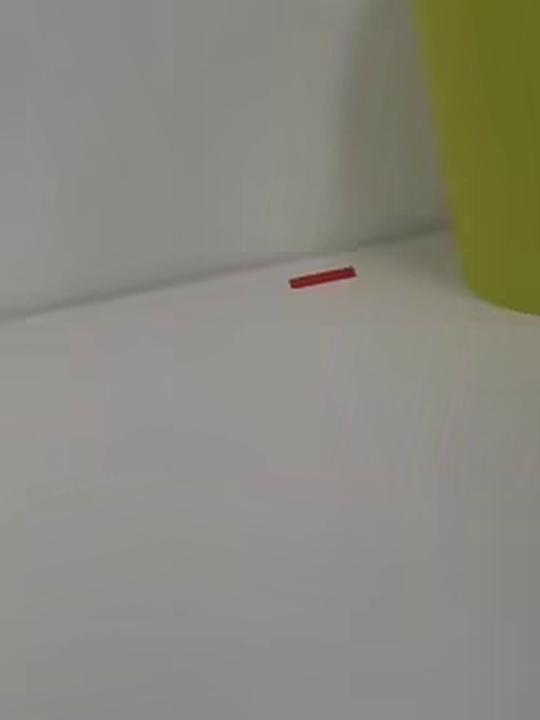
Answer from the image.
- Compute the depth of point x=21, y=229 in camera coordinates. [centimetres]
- Roughly 66.3 centimetres.
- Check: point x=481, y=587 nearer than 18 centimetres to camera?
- Nope.
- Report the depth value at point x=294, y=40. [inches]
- Roughly 24.2 inches.
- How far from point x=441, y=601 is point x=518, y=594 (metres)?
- Roughly 0.029 metres.
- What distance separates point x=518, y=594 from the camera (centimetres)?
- Roughly 34.2 centimetres.
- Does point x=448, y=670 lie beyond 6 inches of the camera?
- Yep.
